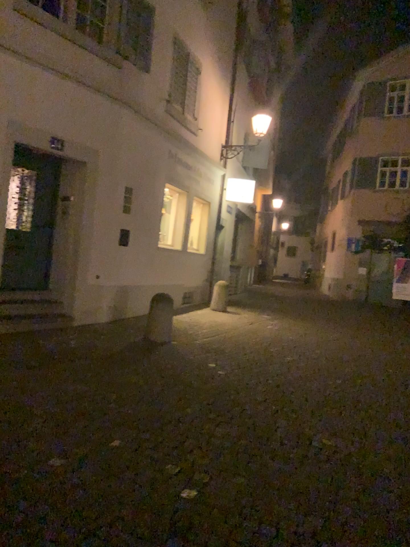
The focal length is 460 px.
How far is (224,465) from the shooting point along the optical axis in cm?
317

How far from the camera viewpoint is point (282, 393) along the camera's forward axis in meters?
4.94

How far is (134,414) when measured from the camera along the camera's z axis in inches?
150

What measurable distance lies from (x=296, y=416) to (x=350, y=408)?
76 centimetres

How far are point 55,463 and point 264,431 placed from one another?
1.77 m

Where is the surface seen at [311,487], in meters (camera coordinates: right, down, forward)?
(0.72, 1.47, 3.05)

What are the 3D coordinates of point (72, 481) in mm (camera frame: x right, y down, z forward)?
(-779, 1261, 2707)

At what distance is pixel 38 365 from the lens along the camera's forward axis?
4660 millimetres

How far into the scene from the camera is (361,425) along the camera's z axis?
4309 mm

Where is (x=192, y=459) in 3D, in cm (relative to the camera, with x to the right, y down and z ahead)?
(-8, 134, 319)

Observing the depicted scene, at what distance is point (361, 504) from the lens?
2.92m

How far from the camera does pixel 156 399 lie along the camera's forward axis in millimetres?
4219

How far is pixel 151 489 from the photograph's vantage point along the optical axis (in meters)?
2.75

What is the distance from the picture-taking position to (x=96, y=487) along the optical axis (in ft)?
8.78
